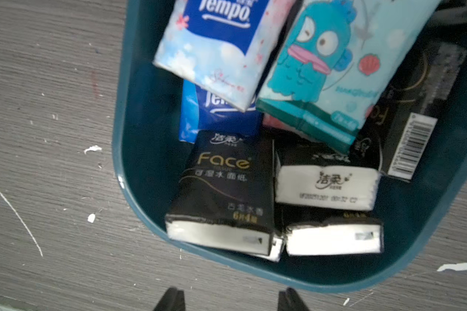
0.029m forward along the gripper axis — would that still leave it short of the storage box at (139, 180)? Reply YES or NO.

YES

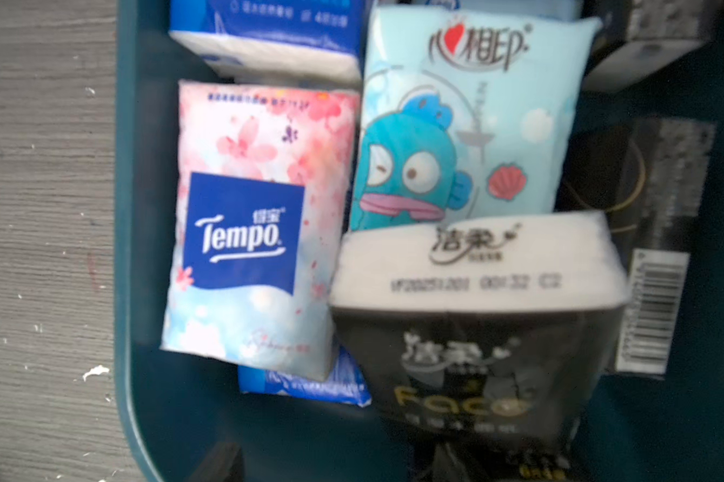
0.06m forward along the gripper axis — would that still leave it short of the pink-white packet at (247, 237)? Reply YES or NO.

NO

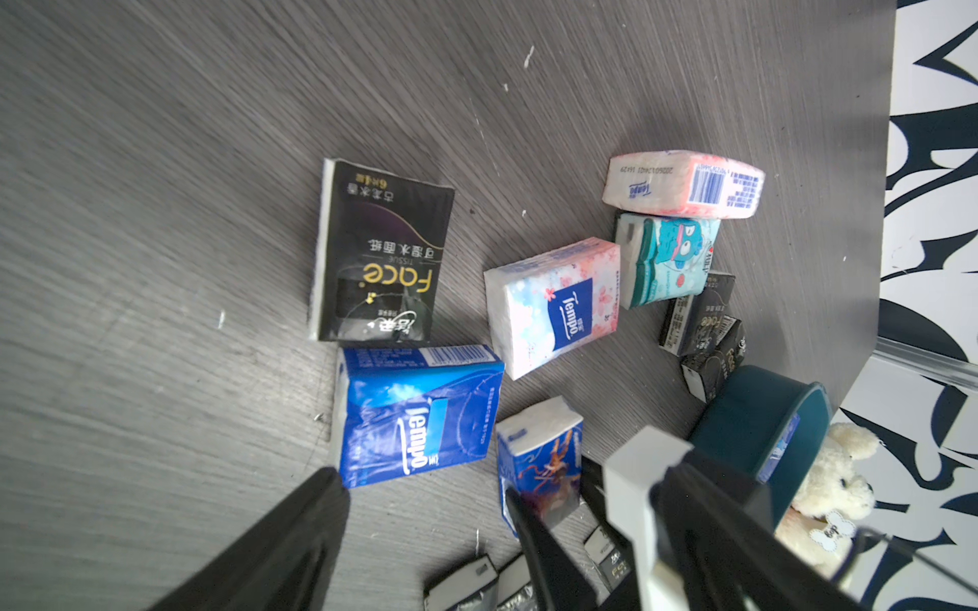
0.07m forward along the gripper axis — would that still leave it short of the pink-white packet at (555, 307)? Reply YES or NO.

YES

